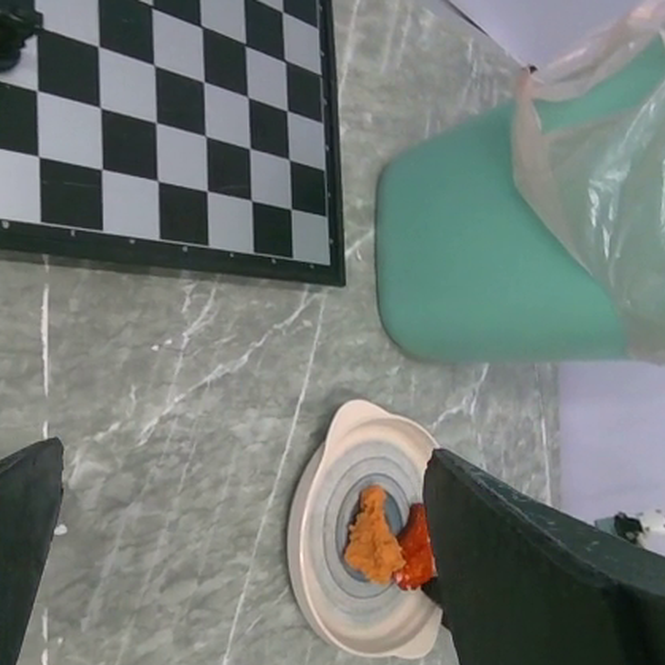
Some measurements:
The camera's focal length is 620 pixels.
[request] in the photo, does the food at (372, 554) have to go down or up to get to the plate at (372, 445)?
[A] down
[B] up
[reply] [B] up
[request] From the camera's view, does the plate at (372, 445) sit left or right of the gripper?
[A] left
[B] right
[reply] [B] right
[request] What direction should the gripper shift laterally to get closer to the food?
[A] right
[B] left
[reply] [A] right
